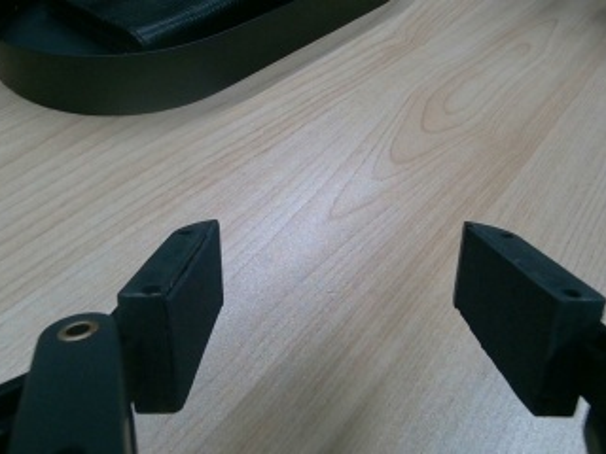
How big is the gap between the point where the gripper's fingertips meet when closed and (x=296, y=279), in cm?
3.8

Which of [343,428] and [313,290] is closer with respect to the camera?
[343,428]

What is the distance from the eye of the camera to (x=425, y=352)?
0.134m

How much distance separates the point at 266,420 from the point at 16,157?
15.1 centimetres

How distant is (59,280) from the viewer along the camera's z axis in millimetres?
141

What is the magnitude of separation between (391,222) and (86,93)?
5.77 inches

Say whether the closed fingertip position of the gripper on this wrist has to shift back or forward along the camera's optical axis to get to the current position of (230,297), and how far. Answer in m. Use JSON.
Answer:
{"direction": "forward", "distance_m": 0.028}

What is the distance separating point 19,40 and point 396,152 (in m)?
0.214

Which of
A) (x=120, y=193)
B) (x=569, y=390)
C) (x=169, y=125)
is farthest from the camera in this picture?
(x=169, y=125)

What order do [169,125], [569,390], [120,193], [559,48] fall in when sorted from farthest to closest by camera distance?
[559,48], [169,125], [120,193], [569,390]

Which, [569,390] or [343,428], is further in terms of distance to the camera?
[343,428]

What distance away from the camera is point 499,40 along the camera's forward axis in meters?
0.264

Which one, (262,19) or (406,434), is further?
(262,19)

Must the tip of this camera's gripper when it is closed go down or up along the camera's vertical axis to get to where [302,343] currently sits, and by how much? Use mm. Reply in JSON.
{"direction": "down", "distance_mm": 30}

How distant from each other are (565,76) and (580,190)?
9.7 cm

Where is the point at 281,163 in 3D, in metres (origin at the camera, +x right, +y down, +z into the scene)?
(-0.010, -0.028, 0.184)

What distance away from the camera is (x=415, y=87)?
8.92 inches

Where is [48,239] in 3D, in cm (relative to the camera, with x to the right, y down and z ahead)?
(-9.4, 0.5, 15.1)

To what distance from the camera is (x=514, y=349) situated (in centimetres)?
7.7

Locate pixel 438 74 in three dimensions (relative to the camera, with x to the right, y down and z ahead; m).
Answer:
(0.078, -0.088, 0.236)

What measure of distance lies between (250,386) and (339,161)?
105mm

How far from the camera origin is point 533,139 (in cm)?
20.5

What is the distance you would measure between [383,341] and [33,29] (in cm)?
25.4

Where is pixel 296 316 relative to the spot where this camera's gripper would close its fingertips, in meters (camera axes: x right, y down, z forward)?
(-0.011, 0.023, 0.025)

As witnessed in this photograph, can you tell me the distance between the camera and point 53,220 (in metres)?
0.156

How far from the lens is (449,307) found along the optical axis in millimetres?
145

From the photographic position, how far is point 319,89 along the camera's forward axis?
219 mm
